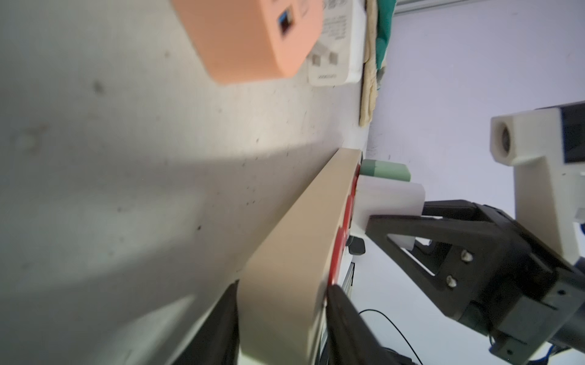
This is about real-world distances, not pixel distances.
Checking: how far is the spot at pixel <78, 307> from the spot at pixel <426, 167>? 28.7 inches
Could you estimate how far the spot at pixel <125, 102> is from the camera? 2.0 inches
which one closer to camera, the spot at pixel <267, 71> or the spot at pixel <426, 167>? the spot at pixel <267, 71>
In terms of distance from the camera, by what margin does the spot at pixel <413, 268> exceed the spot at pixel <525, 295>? 1.9 inches
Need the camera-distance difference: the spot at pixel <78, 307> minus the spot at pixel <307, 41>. -1.0 inches
